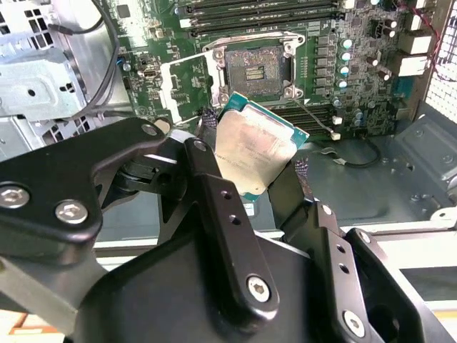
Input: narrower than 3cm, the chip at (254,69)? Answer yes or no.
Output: No
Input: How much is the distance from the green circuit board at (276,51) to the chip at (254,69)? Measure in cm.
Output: 2.8cm
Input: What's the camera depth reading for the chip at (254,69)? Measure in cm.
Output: 29.5cm
